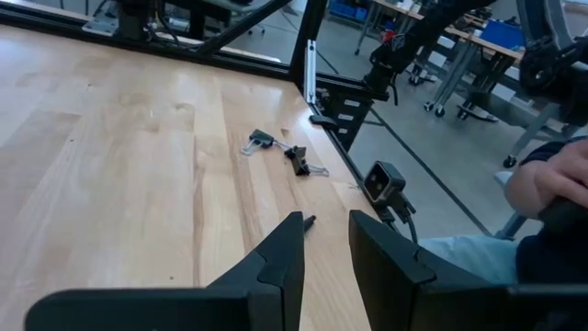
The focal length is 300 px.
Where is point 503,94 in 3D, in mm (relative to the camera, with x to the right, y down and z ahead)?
(2553, -914, 3621)

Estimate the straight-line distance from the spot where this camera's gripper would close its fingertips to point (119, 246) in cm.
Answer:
22.0

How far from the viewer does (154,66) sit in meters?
0.576

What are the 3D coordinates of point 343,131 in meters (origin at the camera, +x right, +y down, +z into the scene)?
(0.132, -0.104, 0.844)

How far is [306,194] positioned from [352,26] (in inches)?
244.71

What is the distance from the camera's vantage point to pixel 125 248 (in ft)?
0.826

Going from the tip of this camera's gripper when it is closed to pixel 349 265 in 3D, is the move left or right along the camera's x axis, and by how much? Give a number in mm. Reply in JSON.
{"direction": "right", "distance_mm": 45}

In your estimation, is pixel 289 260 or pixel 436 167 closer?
pixel 289 260

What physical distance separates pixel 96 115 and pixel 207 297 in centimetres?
44.9

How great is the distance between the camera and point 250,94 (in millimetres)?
600

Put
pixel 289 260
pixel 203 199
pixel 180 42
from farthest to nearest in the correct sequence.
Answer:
pixel 180 42 → pixel 203 199 → pixel 289 260

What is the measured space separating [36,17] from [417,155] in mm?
2683

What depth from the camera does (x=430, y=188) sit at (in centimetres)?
229.2

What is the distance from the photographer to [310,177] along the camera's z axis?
421 millimetres

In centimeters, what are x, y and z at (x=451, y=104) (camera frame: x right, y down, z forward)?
(227.4, -94.1, 433.3)

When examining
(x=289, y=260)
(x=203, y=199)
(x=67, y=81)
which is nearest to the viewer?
(x=289, y=260)

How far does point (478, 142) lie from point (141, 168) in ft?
13.204

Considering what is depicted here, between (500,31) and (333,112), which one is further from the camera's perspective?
(500,31)

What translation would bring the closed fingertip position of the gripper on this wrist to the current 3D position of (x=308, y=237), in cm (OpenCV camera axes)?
(0.3, 5.6, 21.6)

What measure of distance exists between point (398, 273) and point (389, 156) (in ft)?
8.497

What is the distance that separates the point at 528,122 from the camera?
3256 millimetres

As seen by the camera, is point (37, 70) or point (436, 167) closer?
point (37, 70)

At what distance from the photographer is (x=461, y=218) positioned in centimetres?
206.9

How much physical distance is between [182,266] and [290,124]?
344 millimetres

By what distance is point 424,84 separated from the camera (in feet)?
17.342

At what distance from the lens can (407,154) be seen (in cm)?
268.4

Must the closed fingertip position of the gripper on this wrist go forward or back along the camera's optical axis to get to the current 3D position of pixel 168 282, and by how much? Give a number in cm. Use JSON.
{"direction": "forward", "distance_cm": 12.9}
